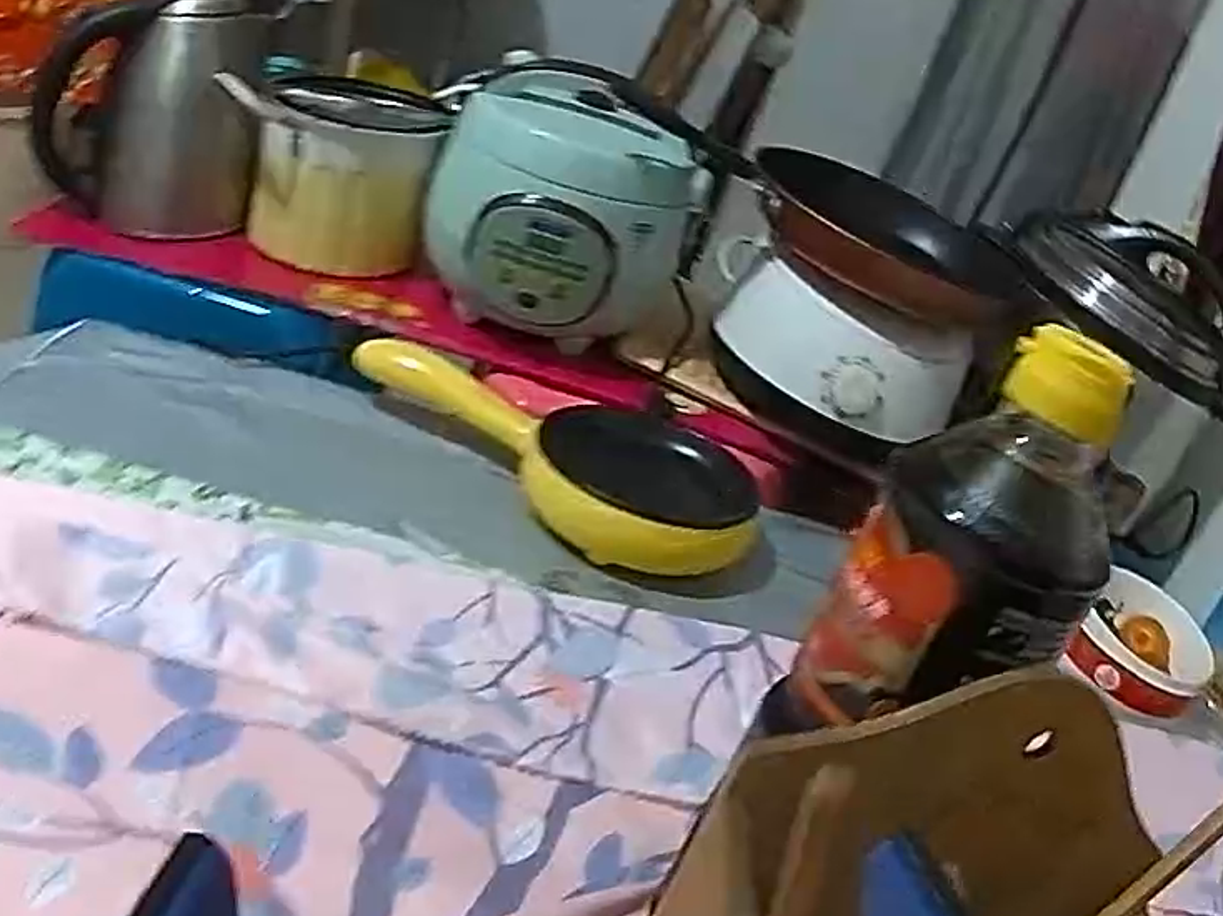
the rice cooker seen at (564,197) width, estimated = 214 mm
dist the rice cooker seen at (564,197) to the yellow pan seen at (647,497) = 280 mm
